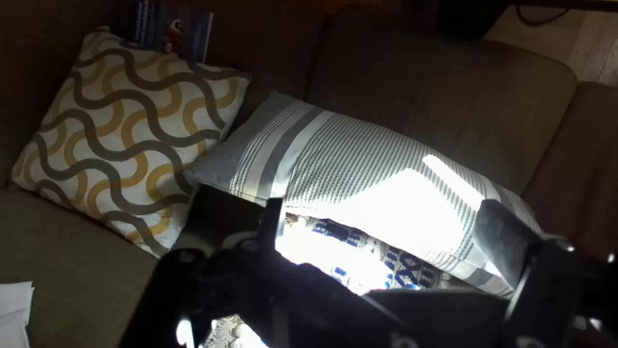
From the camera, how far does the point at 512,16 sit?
82.1 centimetres

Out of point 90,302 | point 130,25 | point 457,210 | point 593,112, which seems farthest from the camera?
point 130,25

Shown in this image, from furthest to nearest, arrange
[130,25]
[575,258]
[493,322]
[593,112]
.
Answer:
[130,25] → [593,112] → [575,258] → [493,322]

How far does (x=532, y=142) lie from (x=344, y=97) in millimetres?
411

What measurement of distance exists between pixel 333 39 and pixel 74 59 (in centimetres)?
58.9

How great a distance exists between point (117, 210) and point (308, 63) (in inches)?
20.94

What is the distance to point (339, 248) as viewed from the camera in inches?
24.13

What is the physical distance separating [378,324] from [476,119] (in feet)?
2.539

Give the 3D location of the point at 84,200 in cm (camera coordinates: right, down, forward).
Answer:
(-44.5, 4.9, 69.6)

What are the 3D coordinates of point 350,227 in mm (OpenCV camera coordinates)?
(72, 97, 652)

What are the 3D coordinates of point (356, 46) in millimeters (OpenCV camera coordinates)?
(106, -300, 825)

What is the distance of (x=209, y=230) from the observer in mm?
743

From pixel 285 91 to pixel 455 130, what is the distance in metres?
0.402

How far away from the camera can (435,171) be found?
1.933 feet

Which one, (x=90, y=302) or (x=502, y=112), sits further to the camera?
(x=502, y=112)

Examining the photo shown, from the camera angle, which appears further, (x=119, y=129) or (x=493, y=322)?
(x=119, y=129)

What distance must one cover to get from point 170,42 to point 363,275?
0.716 metres

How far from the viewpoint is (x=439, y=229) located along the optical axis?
0.526m

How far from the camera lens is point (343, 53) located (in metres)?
0.835

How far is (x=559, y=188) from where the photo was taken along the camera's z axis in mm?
750

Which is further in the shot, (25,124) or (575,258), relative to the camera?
(25,124)

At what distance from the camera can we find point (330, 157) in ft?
1.953

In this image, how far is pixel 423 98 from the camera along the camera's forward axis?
2.553 feet
